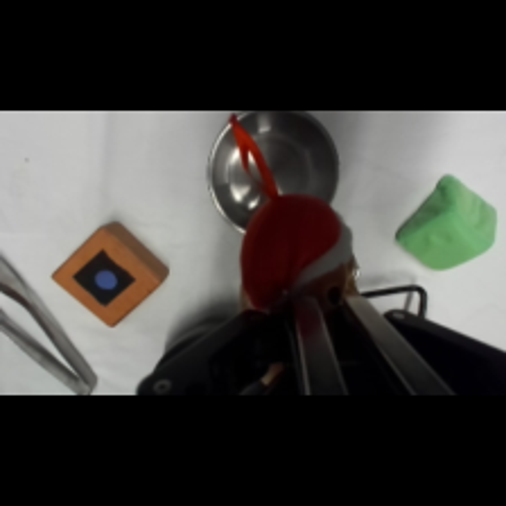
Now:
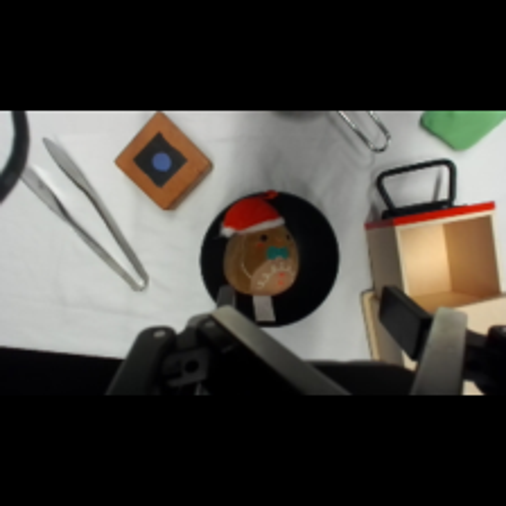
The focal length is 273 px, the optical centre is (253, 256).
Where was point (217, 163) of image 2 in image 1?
[173, 269]
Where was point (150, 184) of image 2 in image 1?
[93, 301]
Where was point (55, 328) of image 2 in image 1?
out of view
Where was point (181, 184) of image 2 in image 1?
[129, 303]
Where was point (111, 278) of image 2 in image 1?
[57, 379]
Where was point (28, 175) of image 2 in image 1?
out of view
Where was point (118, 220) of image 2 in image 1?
[62, 322]
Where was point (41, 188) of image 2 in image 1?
out of view
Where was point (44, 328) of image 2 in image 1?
out of view
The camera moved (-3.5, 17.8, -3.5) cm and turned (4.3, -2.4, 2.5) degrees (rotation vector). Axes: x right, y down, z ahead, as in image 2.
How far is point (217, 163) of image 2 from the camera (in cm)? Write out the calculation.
In image 1: (173, 269)
Lens distortion: small
With the camera's turn undone = (173, 269) rotated by (-4.3, 2.4, -2.5) degrees = (186, 293)
Shift in y = 293 − 163 = 130 px
Pixels from centre = 293 − 256 = 37 px
Depth = (focal length × move down − pixels from centre × move ahead) ÷ shift = (273 × 17.8 − 37 × (-3.5)) ÷ 130 = (4859.4 − (-129.5)) ÷ 130 = 4988.9 ÷ 130 = 38.4 cm
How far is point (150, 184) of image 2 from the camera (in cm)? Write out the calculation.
In image 1: (93, 301)
Lens distortion: small
With the camera's turn undone = (93, 301) rotated by (-4.3, 2.4, -2.5) degrees = (108, 328)
Shift in y = 328 − 184 = 144 px
Pixels from centre = 328 − 256 = 72 px
Depth = (focal length × move down − pixels from centre × move ahead) ÷ shift = (273 × 17.8 − 72 × (-3.5)) ÷ 144 = (4859.4 − (-252)) ÷ 144 = 5111.4 ÷ 144 = 35.5 cm
